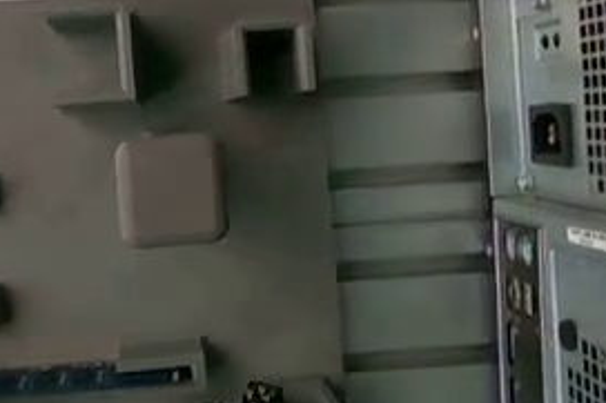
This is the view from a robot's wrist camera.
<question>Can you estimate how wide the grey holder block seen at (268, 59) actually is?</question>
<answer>3.6 centimetres</answer>
